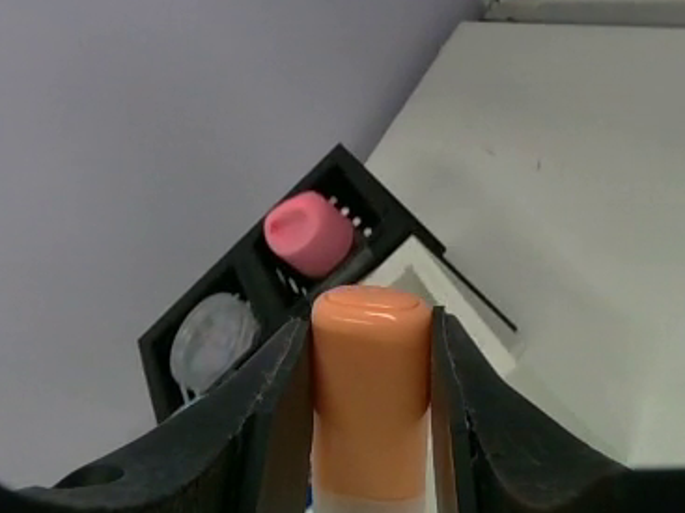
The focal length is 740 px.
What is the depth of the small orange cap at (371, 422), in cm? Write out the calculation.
Physical size ≈ 4.1 cm
Opposite edges: (371, 286), (371, 499)
Size in pixels = 499 − 286 = 213 px
Depth = focal length × physical size ÷ size in pixels = 740 × 4.1 ÷ 213 = 14.2 cm
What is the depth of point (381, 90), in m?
0.69
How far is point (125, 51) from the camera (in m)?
0.54
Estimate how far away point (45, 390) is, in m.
0.56
